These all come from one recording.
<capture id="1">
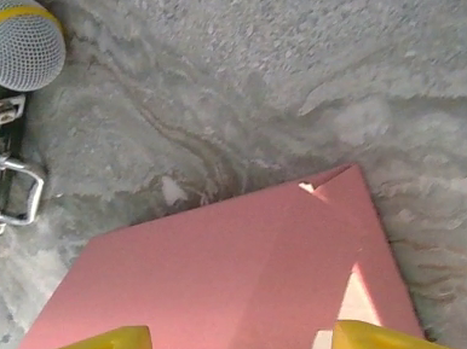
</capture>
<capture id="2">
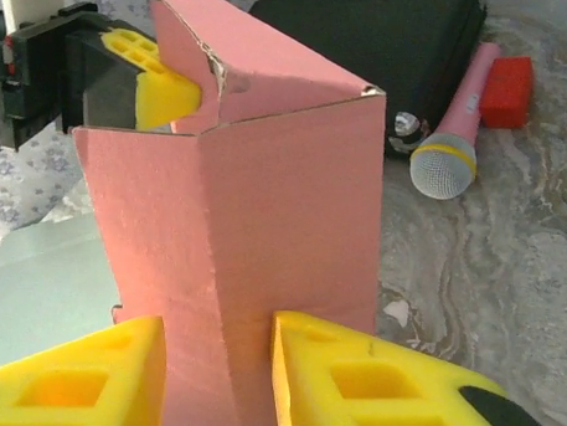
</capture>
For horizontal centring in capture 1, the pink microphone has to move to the right.
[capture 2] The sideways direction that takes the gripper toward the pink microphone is right.
